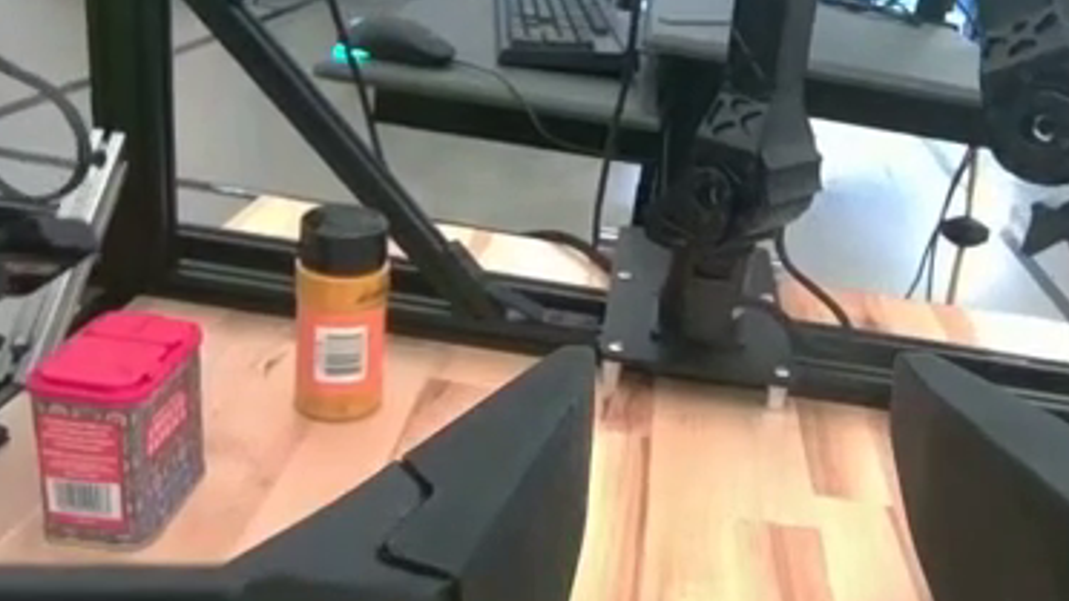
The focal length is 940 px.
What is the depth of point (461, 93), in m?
0.937
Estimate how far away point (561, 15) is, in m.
1.178
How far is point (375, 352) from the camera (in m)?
0.507
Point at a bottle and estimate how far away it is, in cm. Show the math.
Location: (340, 231)
Edge pixels: (340, 418), (344, 206)
Apparent span = sqrt((344 - 340)**2 + (418 - 206)**2) = 212 px
Actual span ~ 11.6 cm
Distance = focal length * actual span / apparent span = 940 * 11.6 / 212 = 51.4 cm
